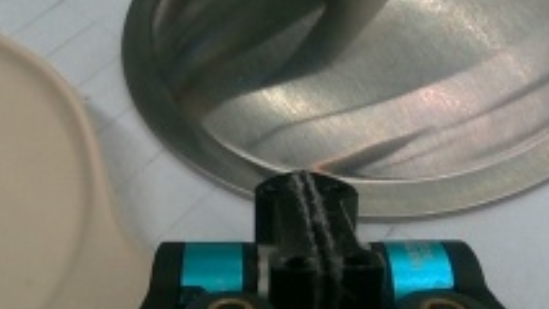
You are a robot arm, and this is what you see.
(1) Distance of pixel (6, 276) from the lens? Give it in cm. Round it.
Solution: 10 cm
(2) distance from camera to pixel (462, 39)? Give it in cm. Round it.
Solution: 15 cm
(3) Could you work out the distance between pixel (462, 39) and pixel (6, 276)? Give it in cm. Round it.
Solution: 12 cm
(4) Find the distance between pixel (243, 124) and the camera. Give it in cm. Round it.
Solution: 14 cm
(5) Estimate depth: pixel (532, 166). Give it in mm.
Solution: 127 mm
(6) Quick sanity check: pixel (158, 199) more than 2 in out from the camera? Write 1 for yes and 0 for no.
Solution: 1
